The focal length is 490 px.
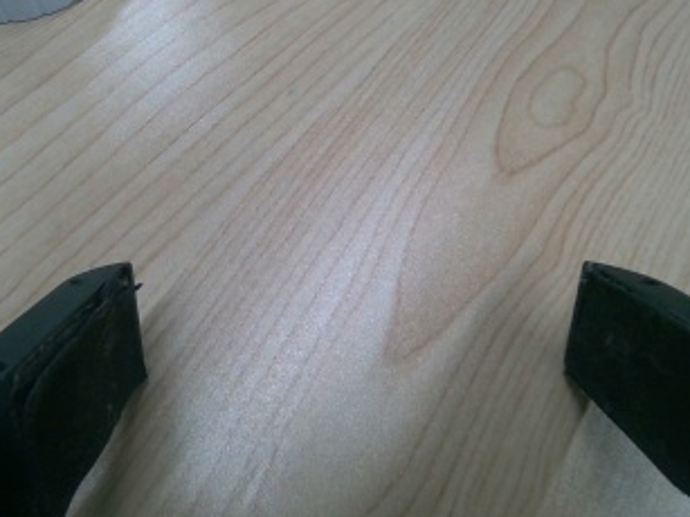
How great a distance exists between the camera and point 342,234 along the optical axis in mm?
112

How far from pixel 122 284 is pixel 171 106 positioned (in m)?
0.066

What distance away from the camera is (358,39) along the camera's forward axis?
14.2 centimetres

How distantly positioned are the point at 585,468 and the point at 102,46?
0.158 metres

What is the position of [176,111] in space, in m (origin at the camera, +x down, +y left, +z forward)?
(-0.039, 0.045, 0.126)

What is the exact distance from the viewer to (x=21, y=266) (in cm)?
10.2

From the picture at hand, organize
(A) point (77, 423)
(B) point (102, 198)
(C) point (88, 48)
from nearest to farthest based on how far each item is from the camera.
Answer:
(A) point (77, 423) → (B) point (102, 198) → (C) point (88, 48)

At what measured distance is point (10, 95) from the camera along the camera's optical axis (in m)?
0.125

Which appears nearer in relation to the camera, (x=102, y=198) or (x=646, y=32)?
(x=102, y=198)

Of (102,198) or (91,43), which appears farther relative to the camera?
(91,43)

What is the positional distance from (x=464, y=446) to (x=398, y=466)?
0.013 metres

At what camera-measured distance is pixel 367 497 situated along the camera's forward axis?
0.285 ft

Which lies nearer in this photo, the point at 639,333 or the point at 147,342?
the point at 639,333

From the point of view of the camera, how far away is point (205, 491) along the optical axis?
0.279 feet

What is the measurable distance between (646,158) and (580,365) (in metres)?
0.065

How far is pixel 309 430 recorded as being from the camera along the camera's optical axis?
0.091 m

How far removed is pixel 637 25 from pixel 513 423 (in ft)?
0.419

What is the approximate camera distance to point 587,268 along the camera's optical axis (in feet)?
0.281

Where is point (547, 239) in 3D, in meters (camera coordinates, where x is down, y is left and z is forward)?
(-0.004, -0.045, 0.115)

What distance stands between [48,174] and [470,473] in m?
0.115

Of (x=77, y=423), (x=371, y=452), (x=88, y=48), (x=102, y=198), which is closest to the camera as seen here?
(x=77, y=423)

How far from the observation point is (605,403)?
86 mm

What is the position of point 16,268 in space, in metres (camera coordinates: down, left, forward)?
(0.002, 0.073, 0.102)
